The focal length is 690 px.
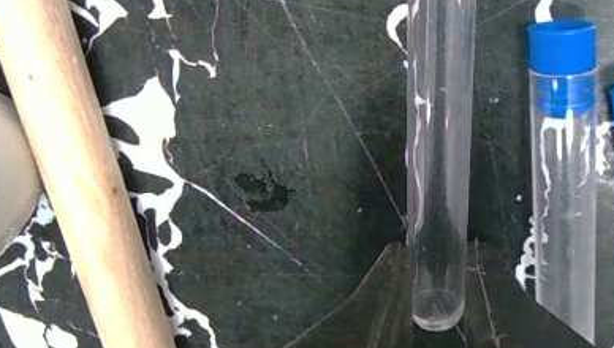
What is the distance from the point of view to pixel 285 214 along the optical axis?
0.513 feet

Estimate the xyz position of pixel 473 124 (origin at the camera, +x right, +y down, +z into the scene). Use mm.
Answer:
(34, -10, 138)

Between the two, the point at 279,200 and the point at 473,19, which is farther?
the point at 279,200

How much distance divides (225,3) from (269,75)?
1.6cm

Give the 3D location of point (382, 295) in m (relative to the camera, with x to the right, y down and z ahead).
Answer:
(0.012, 0.019, 0.109)

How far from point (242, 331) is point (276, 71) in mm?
64

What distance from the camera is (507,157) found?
139 mm

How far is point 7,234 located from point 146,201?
0.093 ft

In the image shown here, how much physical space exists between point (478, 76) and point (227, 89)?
52mm

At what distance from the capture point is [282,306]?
165 mm

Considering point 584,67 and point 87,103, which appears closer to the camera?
point 584,67

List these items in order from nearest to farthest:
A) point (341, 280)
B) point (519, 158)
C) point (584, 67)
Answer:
1. point (584, 67)
2. point (519, 158)
3. point (341, 280)

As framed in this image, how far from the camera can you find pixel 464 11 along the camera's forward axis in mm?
128

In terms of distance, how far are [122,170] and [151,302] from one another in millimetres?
30

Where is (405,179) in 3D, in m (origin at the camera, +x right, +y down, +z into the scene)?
(0.021, 0.001, 0.146)

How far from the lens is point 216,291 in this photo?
0.551 feet

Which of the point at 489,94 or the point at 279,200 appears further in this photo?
the point at 279,200

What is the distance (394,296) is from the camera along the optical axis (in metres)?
0.109

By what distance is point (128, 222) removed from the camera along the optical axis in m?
0.158

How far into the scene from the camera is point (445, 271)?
0.471ft

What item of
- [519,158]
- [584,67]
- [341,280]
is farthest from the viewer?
[341,280]

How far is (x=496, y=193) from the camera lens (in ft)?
0.467

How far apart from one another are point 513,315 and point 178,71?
0.292ft
